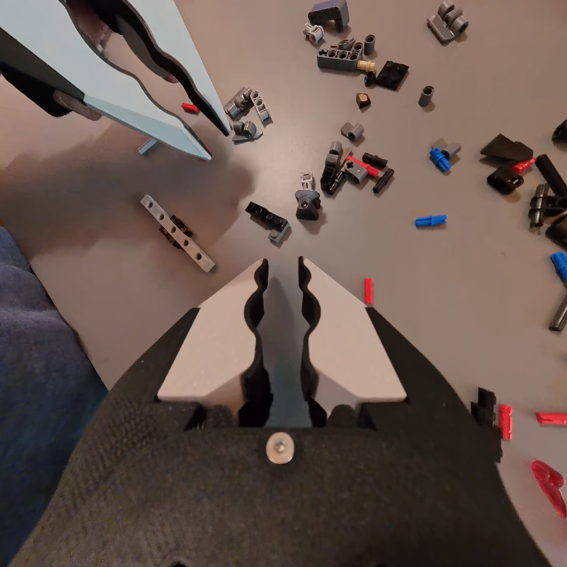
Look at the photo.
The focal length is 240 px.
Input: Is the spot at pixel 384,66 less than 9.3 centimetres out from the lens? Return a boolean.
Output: False
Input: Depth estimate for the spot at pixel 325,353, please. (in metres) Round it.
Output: The spot at pixel 325,353 sits about 0.08 metres away.
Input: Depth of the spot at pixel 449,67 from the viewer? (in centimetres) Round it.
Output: Depth: 16 centimetres.
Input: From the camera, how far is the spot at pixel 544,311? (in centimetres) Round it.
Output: About 13 centimetres from the camera.
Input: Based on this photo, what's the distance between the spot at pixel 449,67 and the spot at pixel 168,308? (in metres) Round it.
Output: Just about 0.26 metres.
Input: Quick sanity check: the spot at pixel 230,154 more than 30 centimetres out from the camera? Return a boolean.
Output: False
